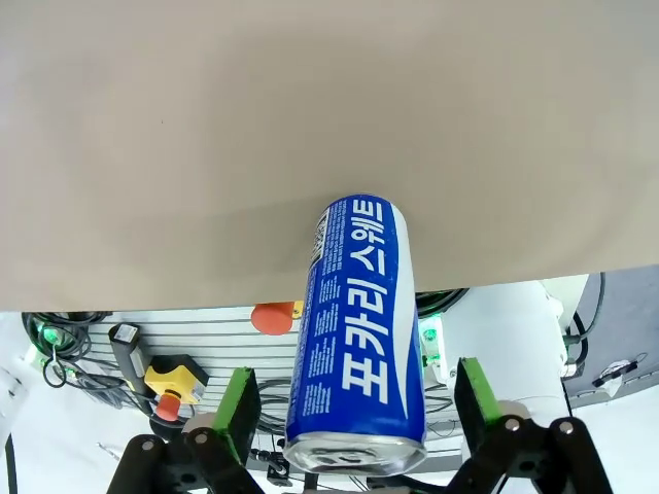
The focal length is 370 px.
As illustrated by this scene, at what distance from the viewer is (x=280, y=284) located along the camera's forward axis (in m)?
0.23

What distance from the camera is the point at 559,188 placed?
168mm

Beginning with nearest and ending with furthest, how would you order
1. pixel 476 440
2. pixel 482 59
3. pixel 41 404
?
pixel 476 440 → pixel 482 59 → pixel 41 404

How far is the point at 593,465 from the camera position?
0.07 m

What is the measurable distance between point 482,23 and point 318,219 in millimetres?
124

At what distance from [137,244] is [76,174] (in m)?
0.06

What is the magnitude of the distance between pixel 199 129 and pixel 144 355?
0.50 metres

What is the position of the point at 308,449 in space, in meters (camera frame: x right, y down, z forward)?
(-0.008, 0.057, 0.101)

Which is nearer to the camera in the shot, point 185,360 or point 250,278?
point 250,278

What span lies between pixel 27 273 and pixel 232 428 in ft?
0.96

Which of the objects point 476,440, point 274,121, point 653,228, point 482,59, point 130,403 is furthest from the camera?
point 130,403

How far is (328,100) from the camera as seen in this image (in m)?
0.15

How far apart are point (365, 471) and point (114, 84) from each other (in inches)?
7.66

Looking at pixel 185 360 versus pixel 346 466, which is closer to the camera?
pixel 346 466

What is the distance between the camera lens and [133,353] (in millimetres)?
492

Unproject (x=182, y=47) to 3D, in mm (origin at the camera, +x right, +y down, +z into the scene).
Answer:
(-65, -90, 134)

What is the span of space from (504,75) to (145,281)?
0.826 feet

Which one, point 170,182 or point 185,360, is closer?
point 170,182

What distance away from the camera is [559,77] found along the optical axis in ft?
0.42

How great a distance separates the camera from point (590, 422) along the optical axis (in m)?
1.85

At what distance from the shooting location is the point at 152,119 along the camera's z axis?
0.518 ft

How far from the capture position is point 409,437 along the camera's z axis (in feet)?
0.32

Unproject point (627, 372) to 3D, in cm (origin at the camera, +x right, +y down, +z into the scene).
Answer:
(184.3, 72.8, 174.1)
